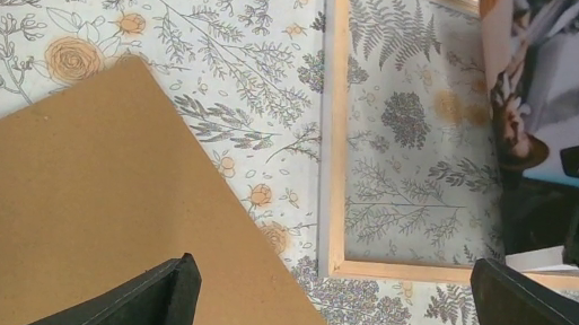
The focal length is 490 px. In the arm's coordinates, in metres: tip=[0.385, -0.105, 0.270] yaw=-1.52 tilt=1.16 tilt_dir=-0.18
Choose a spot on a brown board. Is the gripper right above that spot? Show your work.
Brown board: pixel (20, 219)
Going straight down, the gripper lands at: (183, 294)
Offset right in the picture ≈ -0.112 m
Offset up in the picture ≈ 0.047 m
Picture right, in the arm's axes = (cos(yaw), sin(yaw)) = (cos(-1.52), sin(-1.52)) = (0.051, -0.999)
Picture up, in the arm's axes = (-sin(yaw), cos(yaw)) = (0.999, 0.051)
Move = offset right · picture right + offset up · picture up = -0.112 · (0.051, -0.999) + 0.047 · (0.999, 0.051) = (0.041, 0.114) m
New position = tip + move = (0.385, -0.105) + (0.041, 0.114) = (0.426, 0.009) m
Distance to move = √(0.041² + 0.114²) = 0.121 m
Lined up (within 0.02 m)? 0.121 ≥ 0.02, so no
